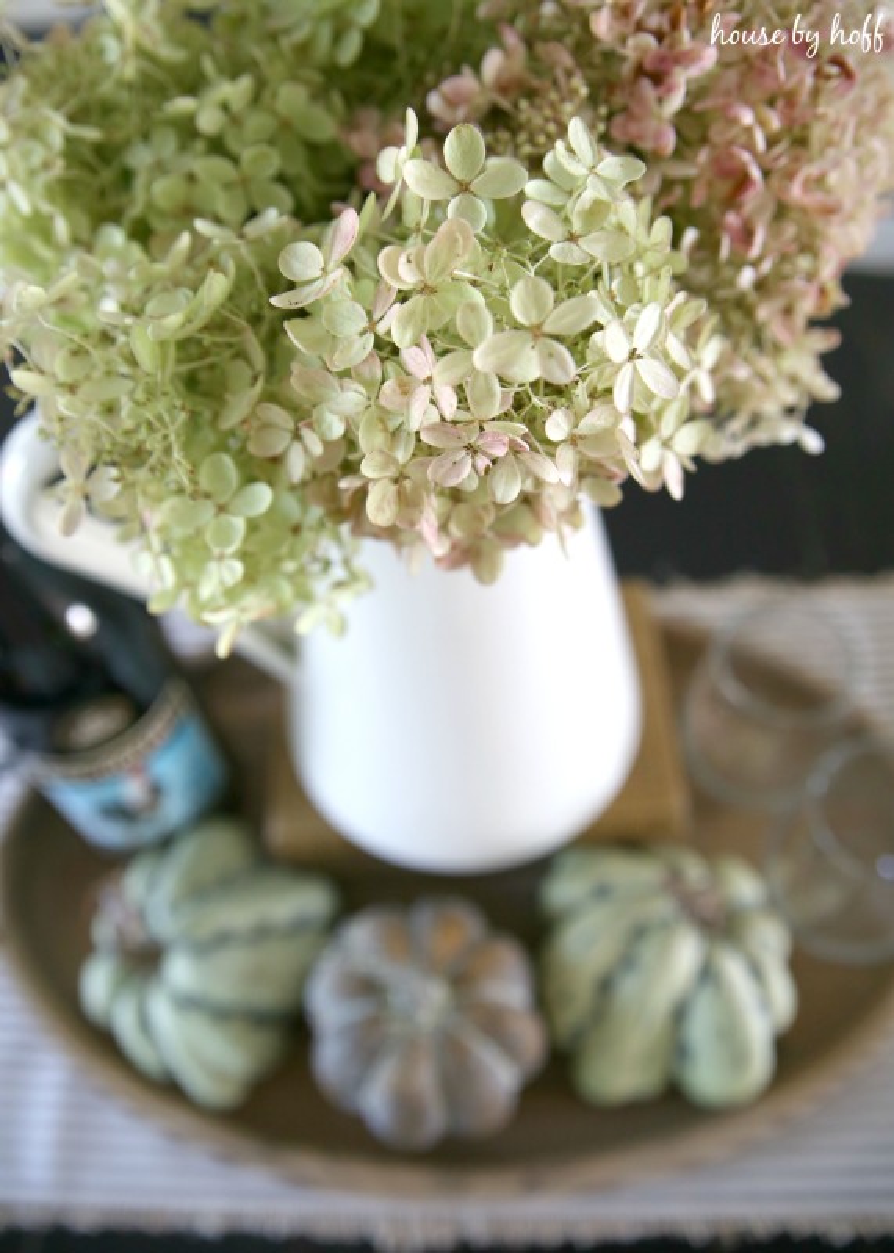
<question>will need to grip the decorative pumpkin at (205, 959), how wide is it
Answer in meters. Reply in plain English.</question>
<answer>Measured across, the decorative pumpkin at (205, 959) comes to 0.094 meters.</answer>
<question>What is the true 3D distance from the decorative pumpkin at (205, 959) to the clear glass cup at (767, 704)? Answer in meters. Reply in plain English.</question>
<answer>In the real scene, the decorative pumpkin at (205, 959) and the clear glass cup at (767, 704) are separated by 0.233 meters, point to point.</answer>
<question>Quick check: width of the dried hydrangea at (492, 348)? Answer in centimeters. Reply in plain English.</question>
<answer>Width-wise, the dried hydrangea at (492, 348) comes in at 10.5 centimeters.</answer>
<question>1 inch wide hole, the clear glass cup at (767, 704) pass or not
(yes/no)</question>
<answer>No.</answer>
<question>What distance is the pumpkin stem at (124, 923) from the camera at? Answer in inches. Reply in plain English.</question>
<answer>Measured from the camera, the pumpkin stem at (124, 923) is 23.8 inches away.</answer>
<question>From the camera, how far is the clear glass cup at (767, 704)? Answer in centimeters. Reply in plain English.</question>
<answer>The distance between the lens and the clear glass cup at (767, 704) is 64.1 centimeters.</answer>
